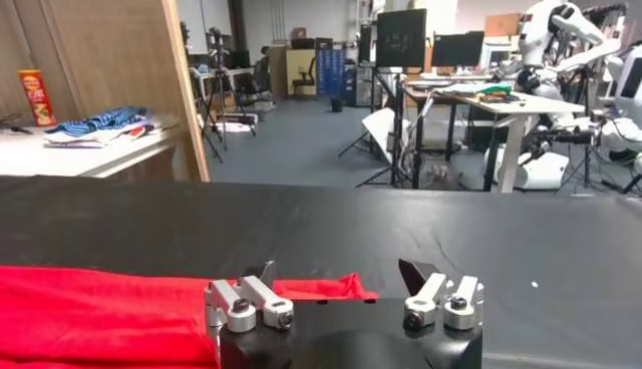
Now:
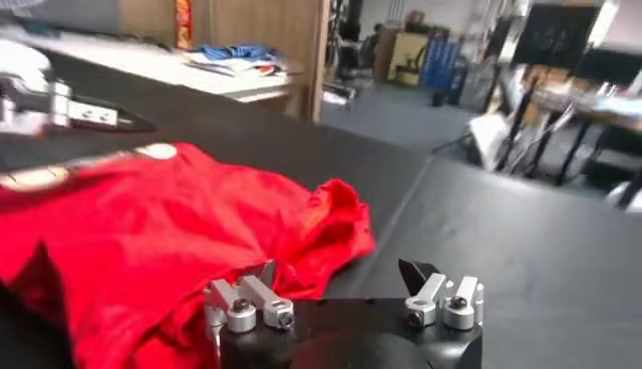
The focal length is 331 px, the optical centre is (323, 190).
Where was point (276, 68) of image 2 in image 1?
[148, 127]
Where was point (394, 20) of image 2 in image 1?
[280, 39]
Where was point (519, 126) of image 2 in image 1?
[401, 117]
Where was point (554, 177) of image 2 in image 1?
[441, 153]
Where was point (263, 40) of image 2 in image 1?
[134, 99]
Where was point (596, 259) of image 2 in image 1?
[387, 245]
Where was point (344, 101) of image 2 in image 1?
[249, 128]
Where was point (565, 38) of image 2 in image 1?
[408, 41]
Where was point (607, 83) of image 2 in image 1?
[460, 66]
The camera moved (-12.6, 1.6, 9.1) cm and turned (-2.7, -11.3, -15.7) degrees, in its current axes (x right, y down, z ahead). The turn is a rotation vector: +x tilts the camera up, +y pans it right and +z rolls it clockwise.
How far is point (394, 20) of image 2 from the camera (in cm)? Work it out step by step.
Match in image 1: (280, 39)
Lens distortion: small
Corrected for the turn = (280, 39) rotated by (2.7, 11.3, 15.7) degrees = (390, 22)
Shift in x = 390 - 394 = -4 px, too small to triangulate
Estimated depth ~ 663.4 cm
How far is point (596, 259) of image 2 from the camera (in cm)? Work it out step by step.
Match in image 1: (387, 245)
Lens distortion: small
Corrected for the turn = (387, 245) rotated by (2.7, 11.3, 15.7) degrees = (440, 257)
Shift in x = 440 - 596 = -156 px
Pixels from centre = 440 - 323 = 117 px
Depth = (focal length * move right - pixels from centre * move ahead) / shift = (331 * (-12.6) - 117 * 9.1) / (-156) = (-4170.6 - 1064.7) / (-156) = -5235.3 / (-156) = 33.6 cm
